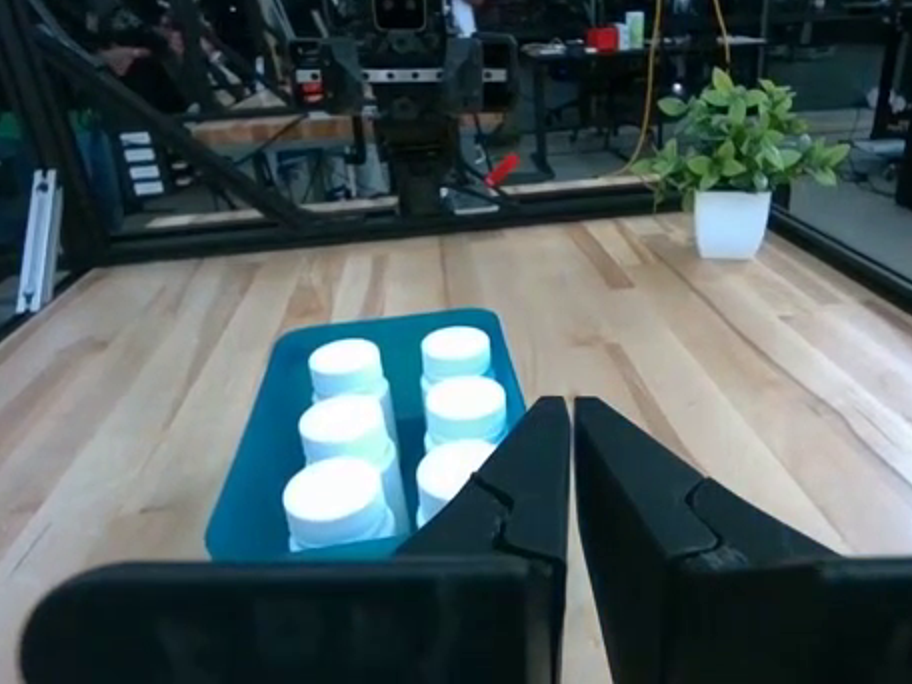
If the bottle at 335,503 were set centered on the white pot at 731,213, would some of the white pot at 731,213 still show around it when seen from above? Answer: yes
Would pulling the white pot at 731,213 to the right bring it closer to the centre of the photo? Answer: no
